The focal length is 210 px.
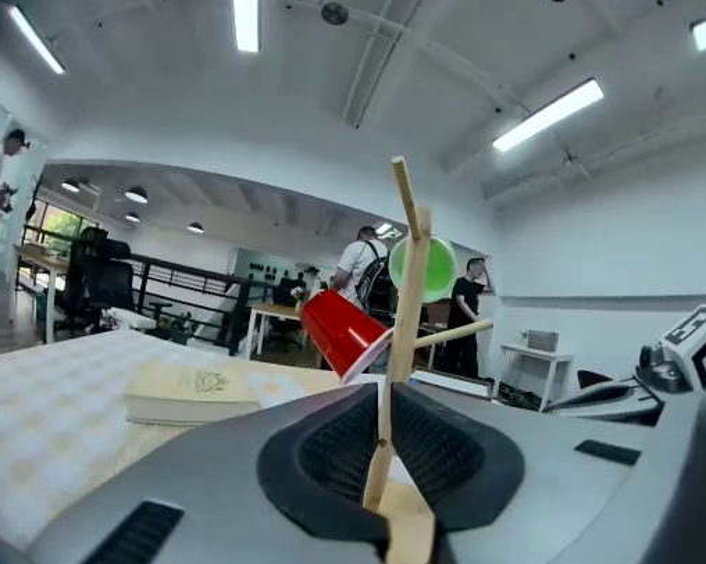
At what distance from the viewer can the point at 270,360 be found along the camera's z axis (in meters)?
2.77

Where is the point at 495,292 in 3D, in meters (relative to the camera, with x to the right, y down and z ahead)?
(2.598, 0.194, 3.338)

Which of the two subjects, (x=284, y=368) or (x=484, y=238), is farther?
(x=484, y=238)

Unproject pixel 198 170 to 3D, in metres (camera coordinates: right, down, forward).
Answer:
(-2.105, -1.470, 2.352)

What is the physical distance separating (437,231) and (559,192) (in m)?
2.24

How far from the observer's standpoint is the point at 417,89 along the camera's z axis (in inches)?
79.73

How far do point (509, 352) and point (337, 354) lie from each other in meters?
3.93

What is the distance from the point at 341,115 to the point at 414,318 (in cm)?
370.7

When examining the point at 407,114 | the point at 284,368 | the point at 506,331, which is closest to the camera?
the point at 284,368

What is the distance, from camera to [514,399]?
2247 millimetres

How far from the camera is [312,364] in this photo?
9.687 ft

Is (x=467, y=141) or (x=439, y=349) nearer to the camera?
(x=467, y=141)

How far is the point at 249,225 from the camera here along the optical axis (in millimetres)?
5150

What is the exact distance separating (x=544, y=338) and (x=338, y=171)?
12.185ft

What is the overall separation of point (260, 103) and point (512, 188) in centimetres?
428.2

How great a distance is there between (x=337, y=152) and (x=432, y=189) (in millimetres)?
1639

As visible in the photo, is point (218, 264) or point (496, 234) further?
point (218, 264)

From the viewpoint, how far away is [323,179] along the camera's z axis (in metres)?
2.75

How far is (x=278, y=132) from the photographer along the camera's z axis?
102.50 inches

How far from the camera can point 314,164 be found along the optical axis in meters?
2.73

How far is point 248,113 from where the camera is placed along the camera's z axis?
8.129 feet

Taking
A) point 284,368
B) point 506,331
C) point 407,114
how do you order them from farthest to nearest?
point 506,331 → point 407,114 → point 284,368

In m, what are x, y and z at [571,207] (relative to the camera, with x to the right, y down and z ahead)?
(3.287, -1.168, 2.110)
